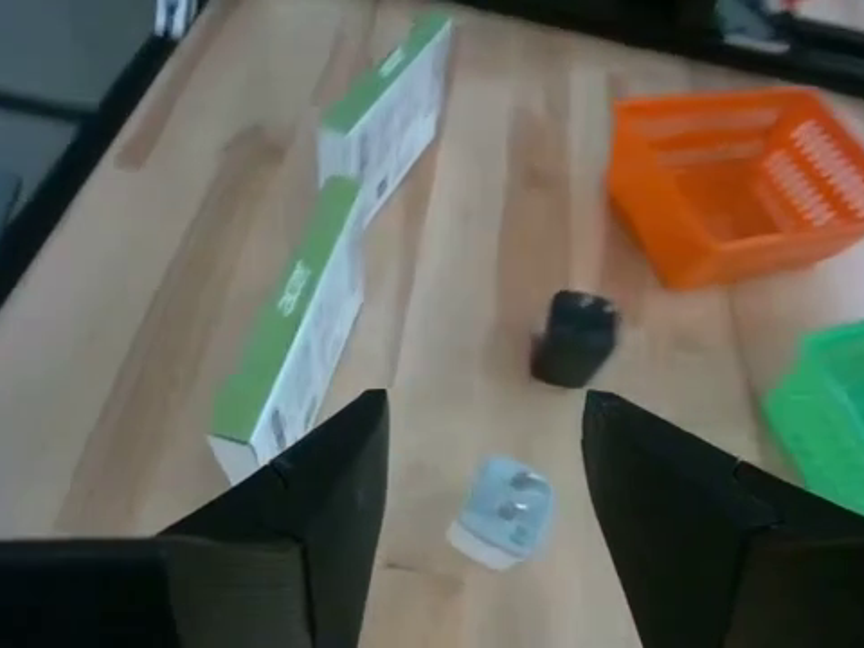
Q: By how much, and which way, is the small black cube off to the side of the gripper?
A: My estimate is 2.0 inches to the right.
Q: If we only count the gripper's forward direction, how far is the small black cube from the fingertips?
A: I'd say 6.2 inches.
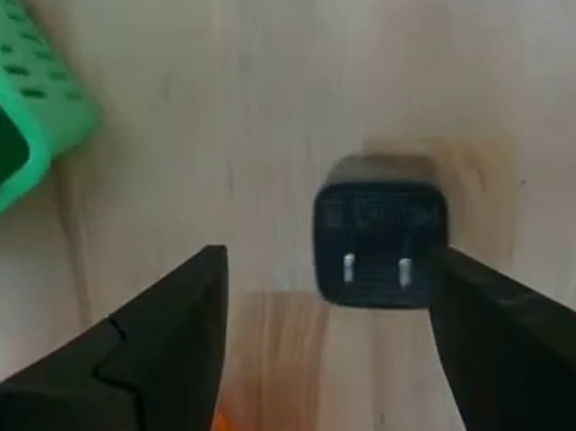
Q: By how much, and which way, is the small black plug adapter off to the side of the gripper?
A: My estimate is 0.8 inches to the right.
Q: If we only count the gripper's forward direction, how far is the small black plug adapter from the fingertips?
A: I'd say 2.4 inches.
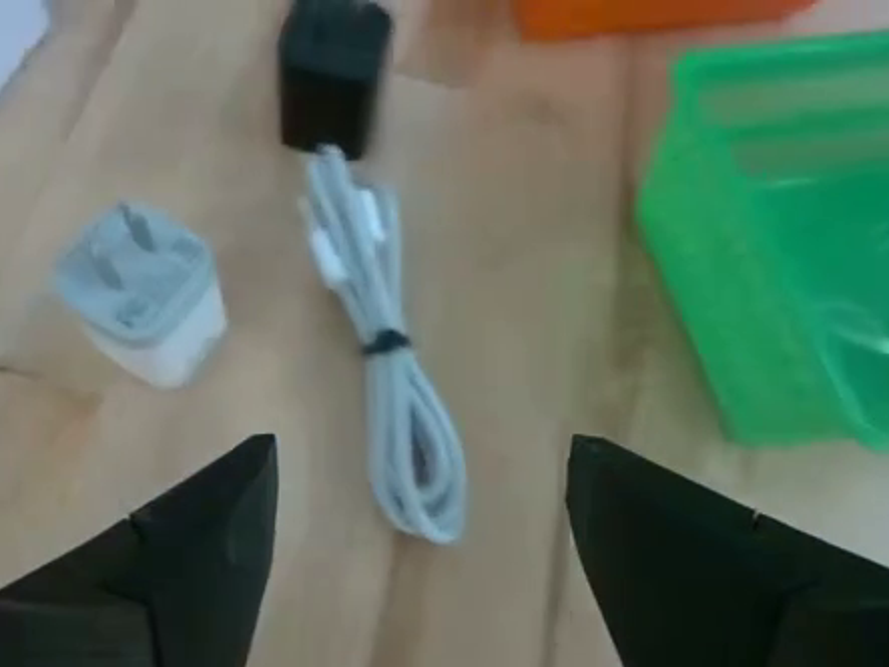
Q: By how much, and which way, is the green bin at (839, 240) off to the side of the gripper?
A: My estimate is 6.0 inches to the right.
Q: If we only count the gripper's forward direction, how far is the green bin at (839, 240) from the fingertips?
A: I'd say 5.1 inches.
